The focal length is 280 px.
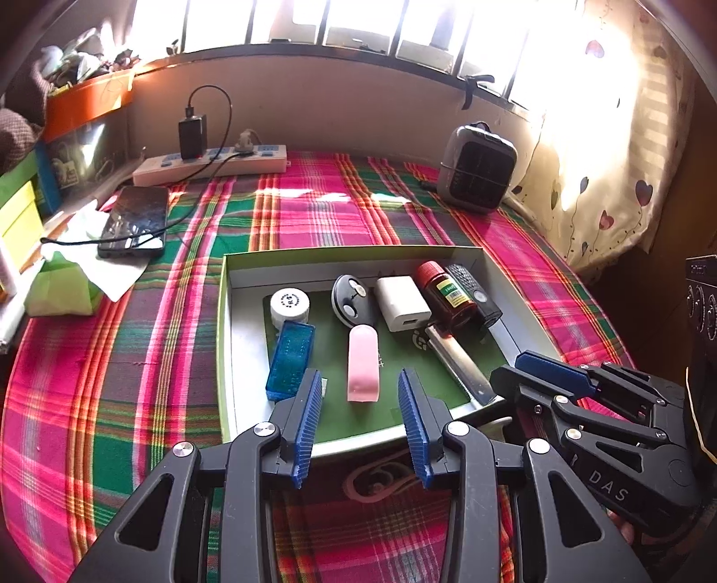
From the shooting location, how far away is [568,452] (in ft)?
0.220

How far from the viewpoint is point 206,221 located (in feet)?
0.844

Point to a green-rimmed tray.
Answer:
[223, 341]

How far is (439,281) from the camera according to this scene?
0.212 meters

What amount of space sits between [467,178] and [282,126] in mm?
352

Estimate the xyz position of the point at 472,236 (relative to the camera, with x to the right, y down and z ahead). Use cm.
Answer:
(15.5, -9.2, 34.4)

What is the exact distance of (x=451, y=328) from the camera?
20.7cm

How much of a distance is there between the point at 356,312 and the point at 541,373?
5.19 inches

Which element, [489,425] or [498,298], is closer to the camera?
[489,425]

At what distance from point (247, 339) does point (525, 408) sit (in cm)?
17.5

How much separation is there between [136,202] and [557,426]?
1.359ft

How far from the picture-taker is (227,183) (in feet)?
1.066

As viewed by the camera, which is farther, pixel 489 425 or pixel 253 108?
pixel 253 108

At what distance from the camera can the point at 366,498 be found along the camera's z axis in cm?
11.3

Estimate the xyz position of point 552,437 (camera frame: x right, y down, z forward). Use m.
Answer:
(0.079, 0.054, 0.082)

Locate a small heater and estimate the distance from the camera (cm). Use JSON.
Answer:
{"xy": [477, 175], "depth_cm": 35.6}

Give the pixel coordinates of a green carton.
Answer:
[58,286]

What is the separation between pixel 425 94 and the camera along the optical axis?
0.420 metres

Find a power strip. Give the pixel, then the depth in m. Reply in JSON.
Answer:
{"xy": [254, 164], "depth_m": 0.345}

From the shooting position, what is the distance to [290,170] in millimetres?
382

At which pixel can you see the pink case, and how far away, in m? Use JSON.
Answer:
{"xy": [362, 363], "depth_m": 0.156}

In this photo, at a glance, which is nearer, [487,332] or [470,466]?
[470,466]

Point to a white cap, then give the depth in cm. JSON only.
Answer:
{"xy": [290, 304], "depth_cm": 18.1}
